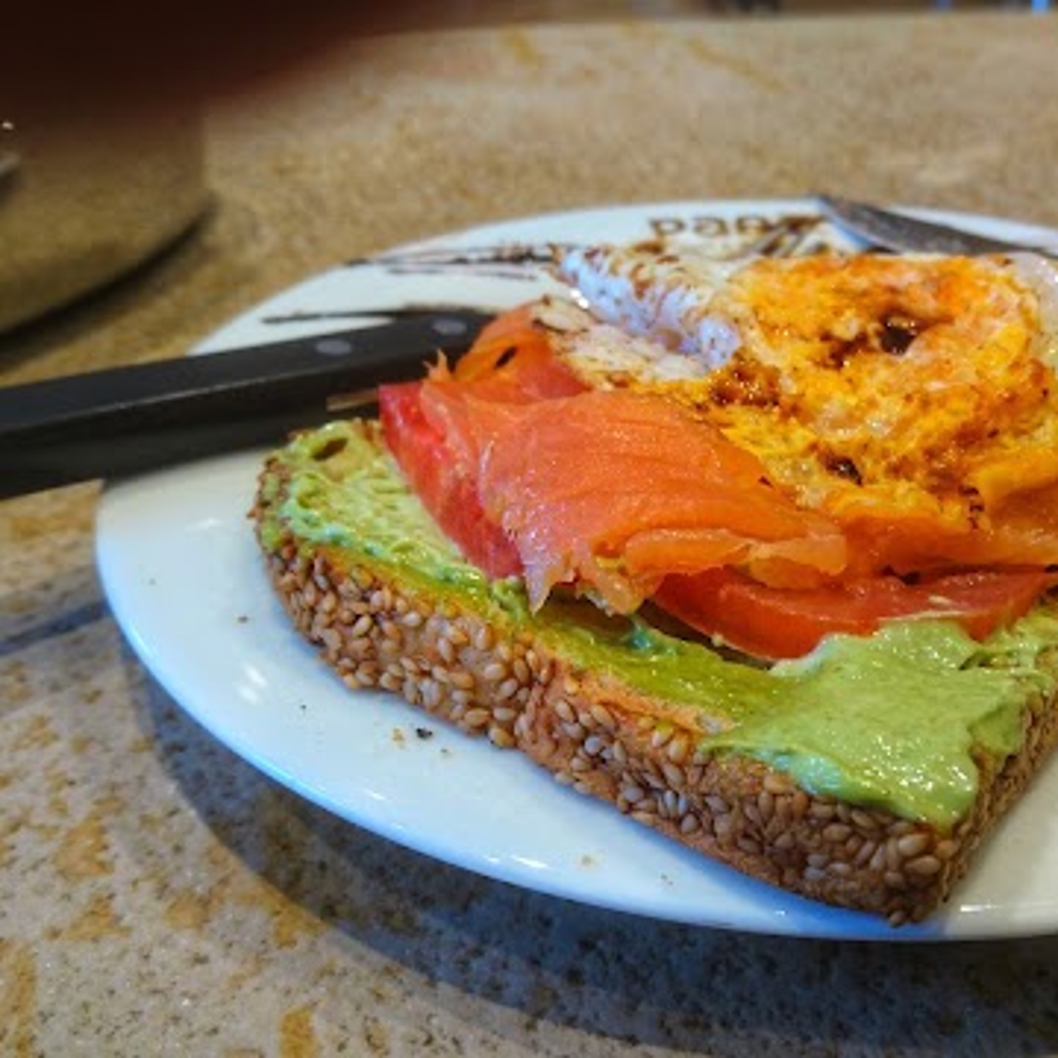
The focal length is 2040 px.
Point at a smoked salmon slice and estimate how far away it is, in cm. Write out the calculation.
Pixel: (627, 495)
Endpoints: (430, 421), (844, 559)
Apparent size = √((844 − 430)² + (559 − 421)²) = 436 px
True size ≈ 7.1 cm
Distance = focal length × true size ÷ apparent size = 2040 × 7.1 ÷ 436 = 33.2 cm
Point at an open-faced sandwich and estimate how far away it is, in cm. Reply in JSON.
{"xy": [783, 539], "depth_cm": 32.5}
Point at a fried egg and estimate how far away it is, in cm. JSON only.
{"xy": [862, 360], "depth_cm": 36.2}
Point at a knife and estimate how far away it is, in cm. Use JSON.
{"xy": [127, 415], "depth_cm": 37.3}
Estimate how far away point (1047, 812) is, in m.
0.30
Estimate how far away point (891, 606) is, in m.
0.33
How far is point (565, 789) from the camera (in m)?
0.31
